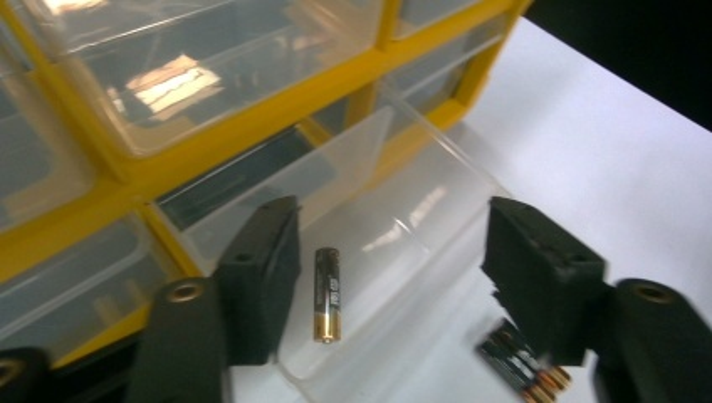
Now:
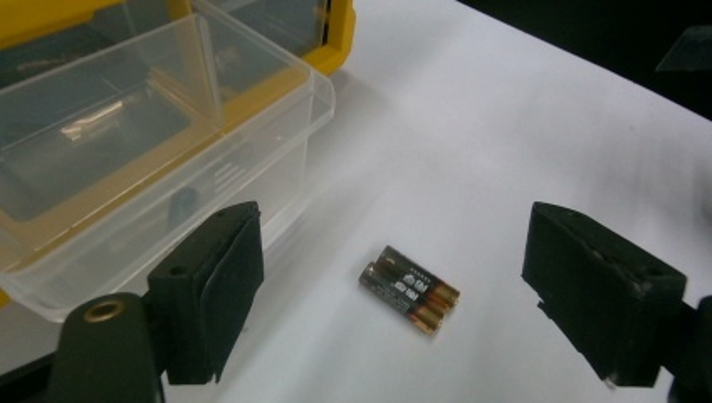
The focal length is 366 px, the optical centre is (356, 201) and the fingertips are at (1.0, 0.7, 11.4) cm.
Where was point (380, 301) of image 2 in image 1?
[494, 371]
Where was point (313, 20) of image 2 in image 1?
[446, 76]
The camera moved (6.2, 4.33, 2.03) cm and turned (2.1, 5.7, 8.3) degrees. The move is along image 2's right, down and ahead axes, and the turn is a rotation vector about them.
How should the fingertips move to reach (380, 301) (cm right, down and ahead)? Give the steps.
In image 1: (494, 371)
Lens distortion: small
Without the rotation = (494, 371) rotated by (-2.1, -5.7, -8.3) degrees = (479, 362)
Disparity in x = 479 - 380 = 99 px
Pixels from centre = 479 - 356 = 123 px
Depth = (focal length × move right - pixels from centre × move ahead) / disparity = (366 × 6.2 - 123 × 2.03) / 99 = (2269.2 - 249.69) / 99 = 2019.51 / 99 = 20.4 cm
Right of the camera = (x - centre x) × depth / focal length = (380 - 356) × 20.4 / 366 = 1.3 cm
Down from the camera = (y - centre y) × depth / focal length = (301 - 201) × 20.4 / 366 = 5.6 cm
Offset = (right, down, depth) - fingertips = (1.3, 5.6, 20.4) - (1.0, 0.7, 11.4) = (0.3, 4.9, 9.0) cm
Between the fingers? no
